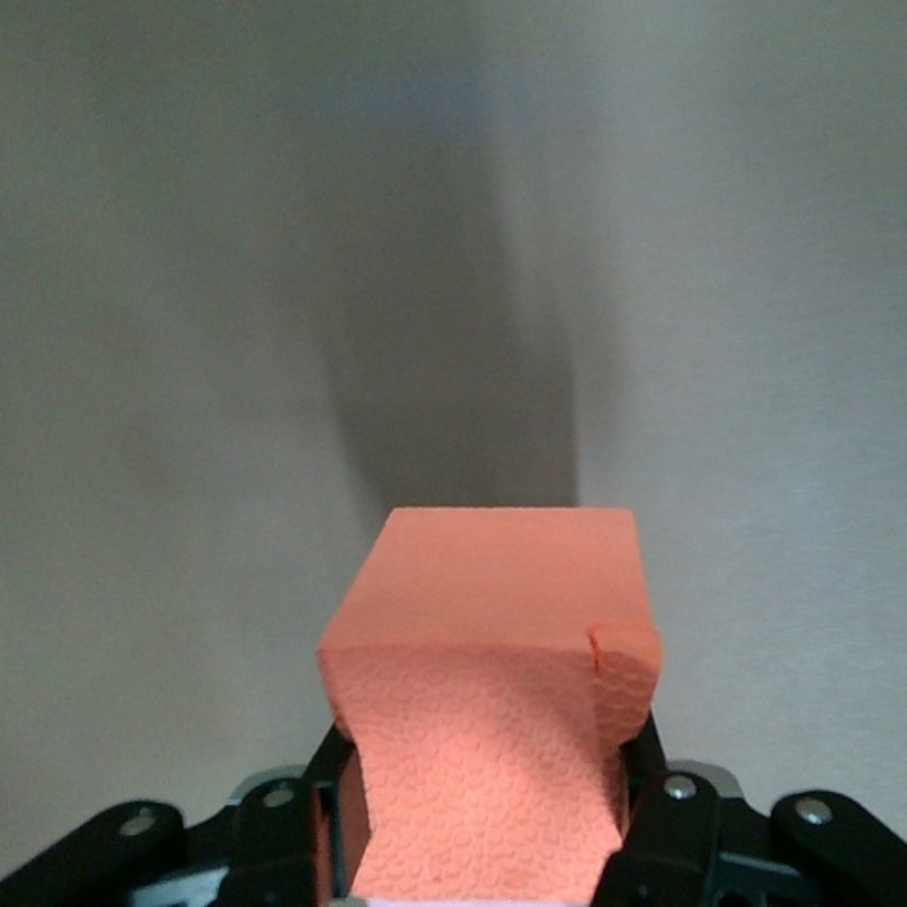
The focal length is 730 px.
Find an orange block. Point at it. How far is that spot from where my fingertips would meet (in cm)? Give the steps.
Where the fingertips would meet: at (498, 722), depth ≈ 16.4 cm
Orange block: at (490, 647), depth ≈ 11.8 cm
Ahead = object depth - fingertip depth = 11.8 - 16.4 = -4.6 cm
Right of the fingertips ≈ 0.2 cm
Down from the fingertips ≈ -2.9 cm
Straight-line distance = √(ahead² + right² + down²) = √((-4.6)² + 0.2² + (-2.9)²) = 5.4 cm
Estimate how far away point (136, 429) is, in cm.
24.8
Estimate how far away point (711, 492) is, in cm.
23.1
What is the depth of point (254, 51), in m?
0.215
